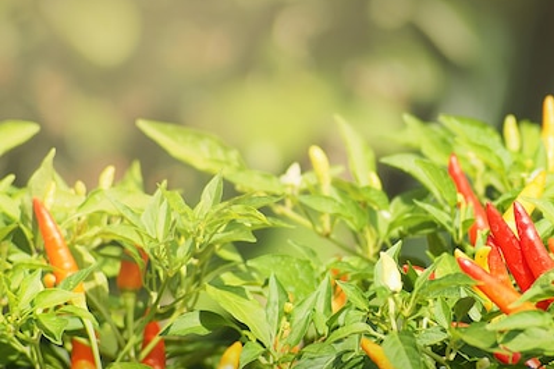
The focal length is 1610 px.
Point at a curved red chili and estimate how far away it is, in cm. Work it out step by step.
Pixel: (510, 248)
Edges: (487, 203), (528, 287)
Size in pixels = √((528 - 487)² + (287 - 203)²) = 93 px
True size ≈ 4.2 cm
Distance = focal length · true size / size in pixels = 1610 · 4.2 / 93 = 72.7 cm
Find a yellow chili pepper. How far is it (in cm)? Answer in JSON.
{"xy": [551, 134], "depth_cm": 95.1}
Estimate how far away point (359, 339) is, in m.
0.720
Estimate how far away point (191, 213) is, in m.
0.770
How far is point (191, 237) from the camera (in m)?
0.786
